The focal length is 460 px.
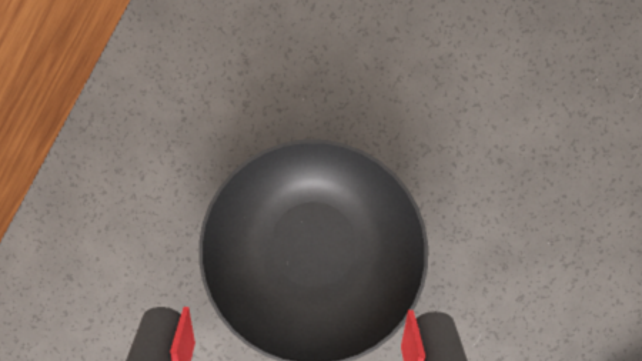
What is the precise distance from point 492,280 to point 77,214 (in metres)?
0.39

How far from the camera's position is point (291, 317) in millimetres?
401

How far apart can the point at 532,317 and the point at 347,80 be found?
0.27m

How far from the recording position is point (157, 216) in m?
0.42

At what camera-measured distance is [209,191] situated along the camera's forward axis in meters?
0.42

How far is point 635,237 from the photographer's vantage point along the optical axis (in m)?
0.41

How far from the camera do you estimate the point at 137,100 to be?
414mm

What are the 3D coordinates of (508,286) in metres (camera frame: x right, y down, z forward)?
(0.168, 0.095, 0.416)

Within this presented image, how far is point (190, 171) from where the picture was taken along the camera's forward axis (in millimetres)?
415

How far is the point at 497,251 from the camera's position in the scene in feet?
1.36

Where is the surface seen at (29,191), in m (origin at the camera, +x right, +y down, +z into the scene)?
(-0.276, 0.011, 0.417)

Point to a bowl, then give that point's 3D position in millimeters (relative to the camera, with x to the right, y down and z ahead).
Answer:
[313,253], at (-8, 66, 413)

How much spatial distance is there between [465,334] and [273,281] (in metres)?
0.18

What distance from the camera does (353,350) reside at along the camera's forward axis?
37.3 centimetres

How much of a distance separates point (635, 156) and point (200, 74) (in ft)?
1.28
